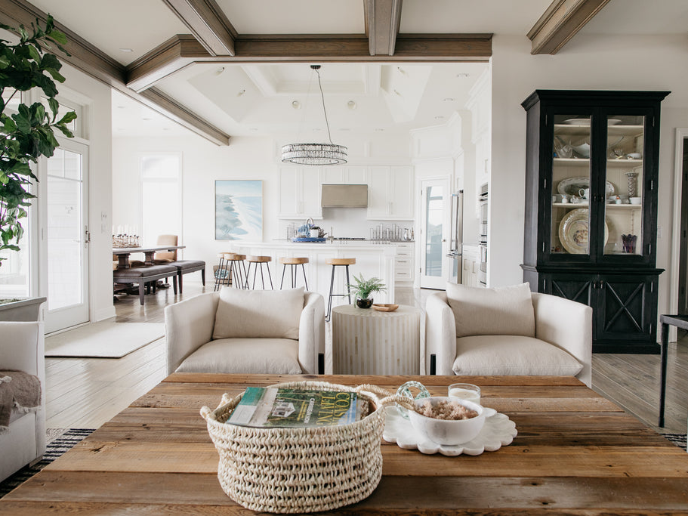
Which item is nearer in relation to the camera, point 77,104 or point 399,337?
point 399,337

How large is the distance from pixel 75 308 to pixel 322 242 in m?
3.08

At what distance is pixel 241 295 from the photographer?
2792mm

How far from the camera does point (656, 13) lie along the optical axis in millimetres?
3895

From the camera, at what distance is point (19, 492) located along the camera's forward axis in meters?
0.95

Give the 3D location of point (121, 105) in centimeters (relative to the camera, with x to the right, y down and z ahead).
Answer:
(-363, -250, 741)

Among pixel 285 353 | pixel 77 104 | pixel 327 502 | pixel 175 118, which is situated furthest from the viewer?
pixel 175 118

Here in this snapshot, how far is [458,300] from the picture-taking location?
283 cm

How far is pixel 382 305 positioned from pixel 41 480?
2.23m

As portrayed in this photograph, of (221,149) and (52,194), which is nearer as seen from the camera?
(52,194)

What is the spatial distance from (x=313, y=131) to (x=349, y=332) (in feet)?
22.8

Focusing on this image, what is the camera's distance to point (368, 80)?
7.15 metres

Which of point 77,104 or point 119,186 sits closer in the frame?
point 77,104

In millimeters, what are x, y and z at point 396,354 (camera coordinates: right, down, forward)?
(330, 611, 2813)

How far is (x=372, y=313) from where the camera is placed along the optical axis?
2840mm

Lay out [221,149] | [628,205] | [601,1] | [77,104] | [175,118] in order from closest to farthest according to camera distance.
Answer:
[601,1] < [628,205] < [77,104] < [175,118] < [221,149]

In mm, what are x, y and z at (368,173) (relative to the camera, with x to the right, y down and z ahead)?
(510, -1769, 9334)

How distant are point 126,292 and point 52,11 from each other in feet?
15.6

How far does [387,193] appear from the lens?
932 centimetres

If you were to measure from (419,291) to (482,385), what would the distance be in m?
6.66

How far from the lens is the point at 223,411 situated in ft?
3.38

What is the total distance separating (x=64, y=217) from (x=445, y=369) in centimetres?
448

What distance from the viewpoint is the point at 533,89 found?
175 inches
